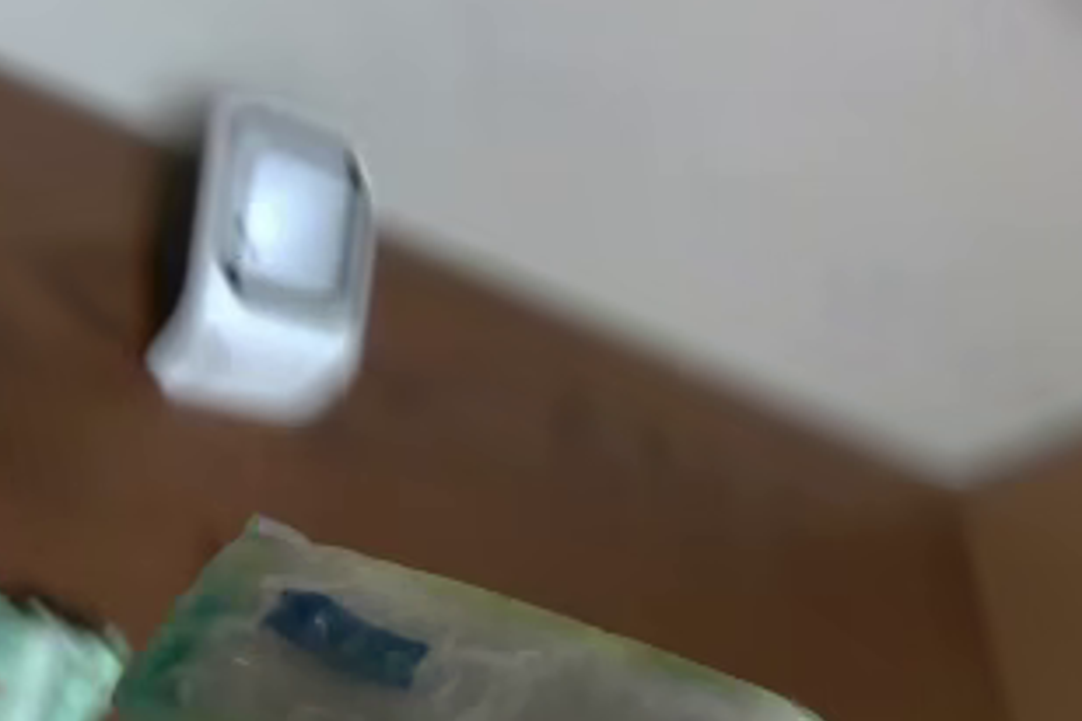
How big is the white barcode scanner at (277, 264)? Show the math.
True size ≈ 14.7 cm
Edge pixels: (238, 416), (314, 128)
Size in the image = √((314 − 238)² + (416 − 128)²) = 298 px
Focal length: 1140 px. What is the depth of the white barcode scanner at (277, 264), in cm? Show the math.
Distance = focal length × true size ÷ size in the image = 1140 × 14.7 ÷ 298 = 56.2 cm
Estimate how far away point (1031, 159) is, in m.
0.678
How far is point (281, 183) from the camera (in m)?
0.539
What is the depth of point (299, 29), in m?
0.545
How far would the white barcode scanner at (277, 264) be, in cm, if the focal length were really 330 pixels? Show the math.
Distance = focal length × true size ÷ size in the image = 330 × 14.7 ÷ 298 = 16.3 cm
